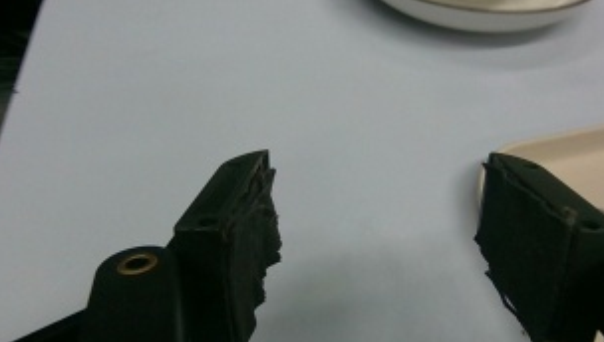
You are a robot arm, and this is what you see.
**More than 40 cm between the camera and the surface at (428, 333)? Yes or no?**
no

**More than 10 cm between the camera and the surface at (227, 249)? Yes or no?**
no

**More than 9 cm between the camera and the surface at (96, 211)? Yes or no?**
yes

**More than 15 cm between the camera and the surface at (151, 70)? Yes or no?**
yes

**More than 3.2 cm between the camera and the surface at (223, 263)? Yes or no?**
yes

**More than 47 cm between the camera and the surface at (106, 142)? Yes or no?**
no

